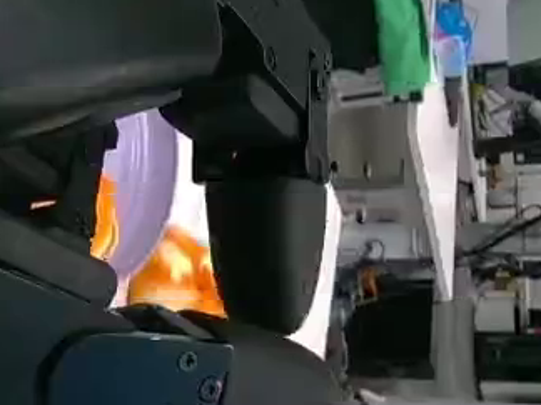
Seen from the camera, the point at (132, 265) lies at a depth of 0.38 metres.
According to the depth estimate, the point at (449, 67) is 1.39 metres from the camera.
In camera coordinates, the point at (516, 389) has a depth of 4.49 metres.
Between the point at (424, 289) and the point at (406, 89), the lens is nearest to the point at (406, 89).
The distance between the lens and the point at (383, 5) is 0.96 metres.
